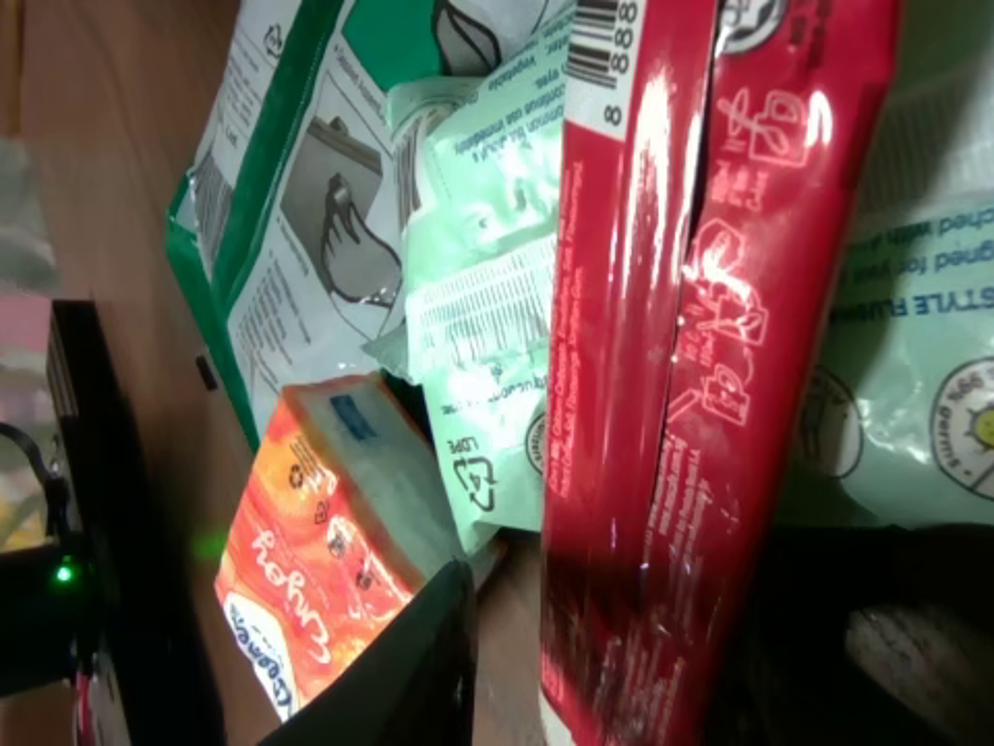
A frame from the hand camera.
[request] Is more or less of the barcode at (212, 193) found on the photo's right half than on its left half?
[A] more
[B] less
[reply] B
[request] If the camera pans left, will the packet at (340, 535) drift toward the middle of the frame?
[A] no
[B] yes
[reply] B
[request] Which fits the blank to make this true, closer to or farther from: 'the barcode is ___ the camera than the packet at (340, 535)'?
[A] closer to
[B] farther from
[reply] B
[request] Swiping the barcode toward the gripper: right or left, from the camera's view?
[A] left
[B] right
[reply] B
[request] Using a camera frame where z increases straight out from the lens, is the z value of the packet at (340, 535) smaller than that of the barcode?
[A] yes
[B] no
[reply] A
